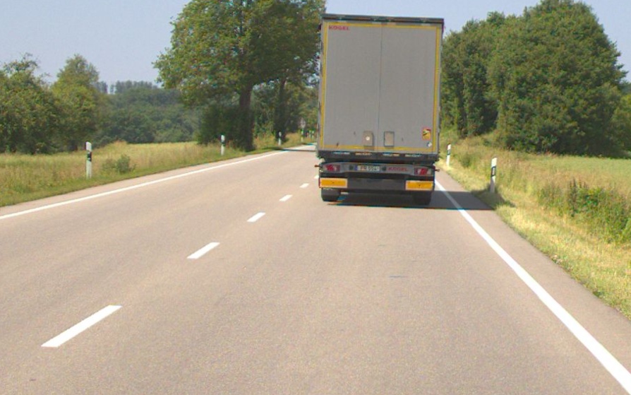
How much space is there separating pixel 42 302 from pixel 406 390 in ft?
23.7

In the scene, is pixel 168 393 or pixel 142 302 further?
pixel 142 302

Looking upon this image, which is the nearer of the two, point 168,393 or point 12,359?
point 168,393

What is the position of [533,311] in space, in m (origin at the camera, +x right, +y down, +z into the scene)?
(1.90, 0.99, 21.02)

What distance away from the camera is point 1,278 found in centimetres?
2386

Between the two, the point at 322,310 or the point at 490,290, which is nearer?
the point at 322,310

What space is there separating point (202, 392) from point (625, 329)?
19.6 feet

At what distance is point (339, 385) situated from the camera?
14691mm

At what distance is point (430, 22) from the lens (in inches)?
1955

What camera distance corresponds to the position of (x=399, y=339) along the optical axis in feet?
58.8

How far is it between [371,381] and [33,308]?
5.78m

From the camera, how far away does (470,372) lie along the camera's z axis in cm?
1554

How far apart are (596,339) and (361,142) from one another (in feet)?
103

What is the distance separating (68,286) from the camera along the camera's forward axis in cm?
2308

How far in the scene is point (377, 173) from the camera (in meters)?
50.7

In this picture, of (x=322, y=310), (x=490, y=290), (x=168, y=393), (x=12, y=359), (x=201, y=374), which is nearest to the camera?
(x=168, y=393)

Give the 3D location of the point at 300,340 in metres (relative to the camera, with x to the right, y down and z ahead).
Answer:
(-0.11, 1.04, 17.72)

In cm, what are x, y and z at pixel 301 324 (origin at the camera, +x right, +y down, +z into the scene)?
(-11, 99, 1914)

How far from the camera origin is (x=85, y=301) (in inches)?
830

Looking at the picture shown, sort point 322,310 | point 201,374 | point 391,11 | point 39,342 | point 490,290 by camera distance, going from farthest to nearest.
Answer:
1. point 391,11
2. point 490,290
3. point 322,310
4. point 39,342
5. point 201,374

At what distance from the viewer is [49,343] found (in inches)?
676

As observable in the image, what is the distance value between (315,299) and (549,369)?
630cm

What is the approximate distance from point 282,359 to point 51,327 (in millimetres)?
2854
